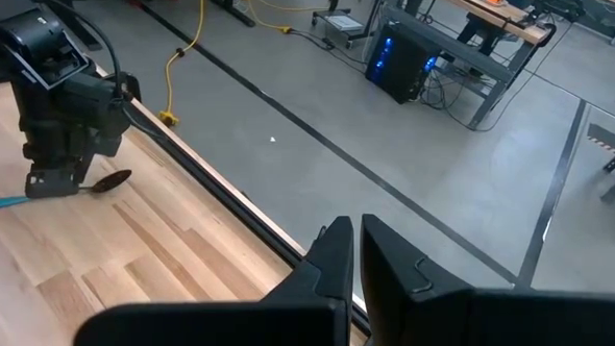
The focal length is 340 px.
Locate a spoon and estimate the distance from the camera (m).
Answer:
(112,180), 0.580 m

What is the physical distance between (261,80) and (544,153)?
7.909 feet

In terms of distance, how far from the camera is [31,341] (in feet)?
1.333

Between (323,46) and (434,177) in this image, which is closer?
(434,177)

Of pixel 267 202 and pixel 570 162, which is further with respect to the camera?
pixel 570 162

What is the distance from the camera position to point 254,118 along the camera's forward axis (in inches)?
85.64

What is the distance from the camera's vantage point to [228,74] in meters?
2.463

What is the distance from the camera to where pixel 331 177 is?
1959 mm

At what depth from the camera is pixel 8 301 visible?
42.9 cm

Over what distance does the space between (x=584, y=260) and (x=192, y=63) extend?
2.872 metres

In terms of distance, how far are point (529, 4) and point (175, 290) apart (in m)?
3.244

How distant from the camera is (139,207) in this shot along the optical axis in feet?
1.849

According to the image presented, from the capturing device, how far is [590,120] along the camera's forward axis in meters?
3.472

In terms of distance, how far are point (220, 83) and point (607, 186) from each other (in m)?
3.131

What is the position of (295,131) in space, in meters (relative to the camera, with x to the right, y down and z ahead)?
(-0.076, -0.266, 2.179)

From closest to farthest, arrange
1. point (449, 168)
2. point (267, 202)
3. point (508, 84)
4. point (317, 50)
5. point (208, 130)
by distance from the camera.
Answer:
1. point (267, 202)
2. point (208, 130)
3. point (449, 168)
4. point (508, 84)
5. point (317, 50)

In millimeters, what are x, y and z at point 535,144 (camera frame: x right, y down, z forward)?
(1970, -248, 2818)

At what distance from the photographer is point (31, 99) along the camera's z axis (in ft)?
1.310
